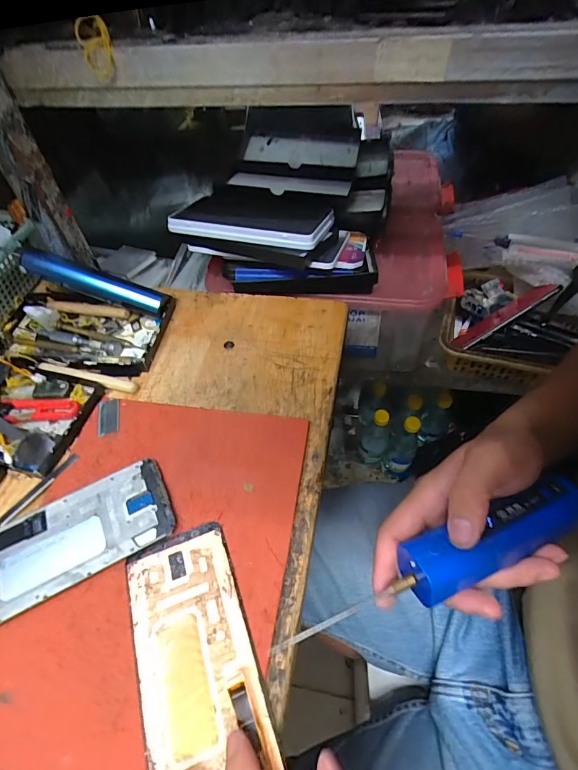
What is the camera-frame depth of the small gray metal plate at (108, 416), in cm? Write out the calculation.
Edge pixels: (108, 399), (108, 435)
True span across the view ≈ 3.3 cm
Span in the image = 435 - 399 = 36 px
Focal length ≈ 400 px
Distance from the camera = focal length × true span / span in the image = 400 × 3.3 / 36 = 36.7 cm
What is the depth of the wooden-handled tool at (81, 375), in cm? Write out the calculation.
Edge pixels: (37, 367), (138, 388)
True span across the view ≈ 10.1 cm
Span in the image = √((138 - 37)² + (388 - 367)²) = 103 px
Distance from the camera = focal length × true span / span in the image = 400 × 10.1 / 103 = 39.2 cm
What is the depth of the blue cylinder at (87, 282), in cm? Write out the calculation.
Edge pixels: (19, 257), (166, 309)
True span across the view ≈ 17.0 cm
Span in the image = √((166 - 19)² + (309 - 257)²) = 156 px
Distance from the camera = focal length × true span / span in the image = 400 × 17.0 / 156 = 43.6 cm
